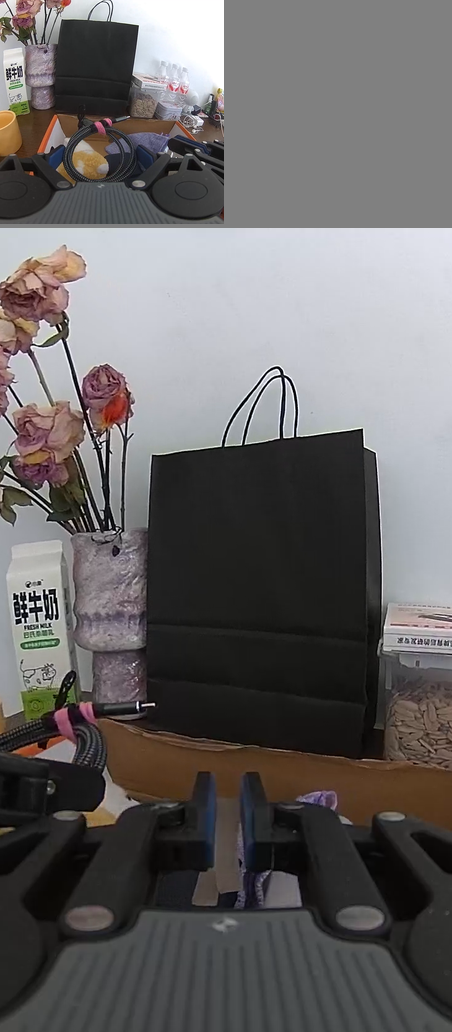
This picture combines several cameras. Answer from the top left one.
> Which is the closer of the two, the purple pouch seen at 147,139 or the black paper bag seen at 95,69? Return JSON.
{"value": "purple pouch"}
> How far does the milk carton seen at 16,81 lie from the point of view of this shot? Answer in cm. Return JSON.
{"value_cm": 31.8}
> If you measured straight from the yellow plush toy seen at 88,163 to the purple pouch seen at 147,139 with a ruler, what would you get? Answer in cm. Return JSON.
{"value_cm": 13.0}
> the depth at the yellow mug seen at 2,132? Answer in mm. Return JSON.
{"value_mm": 188}
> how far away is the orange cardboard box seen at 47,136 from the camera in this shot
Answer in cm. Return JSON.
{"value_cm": 20.5}
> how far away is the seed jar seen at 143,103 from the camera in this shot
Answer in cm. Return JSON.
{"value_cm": 45.4}
